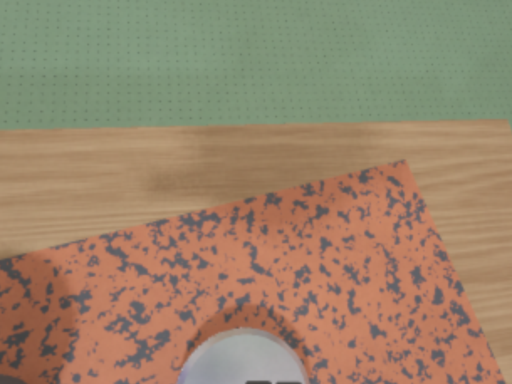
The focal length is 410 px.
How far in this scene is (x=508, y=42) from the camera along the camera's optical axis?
137.5cm

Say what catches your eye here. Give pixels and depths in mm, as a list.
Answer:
- can (227, 376): 253 mm

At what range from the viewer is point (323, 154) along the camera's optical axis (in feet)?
1.165

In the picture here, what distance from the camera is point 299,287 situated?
313 mm

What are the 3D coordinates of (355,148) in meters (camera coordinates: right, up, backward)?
(0.088, 0.039, -0.362)

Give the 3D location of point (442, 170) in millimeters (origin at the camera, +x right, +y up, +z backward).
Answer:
(170, 20, -369)

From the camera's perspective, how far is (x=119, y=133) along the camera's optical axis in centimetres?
33.3

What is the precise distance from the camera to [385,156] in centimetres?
36.4

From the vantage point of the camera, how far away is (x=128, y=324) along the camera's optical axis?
0.287 metres

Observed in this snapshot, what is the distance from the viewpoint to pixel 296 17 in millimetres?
1263

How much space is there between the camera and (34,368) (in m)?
0.271
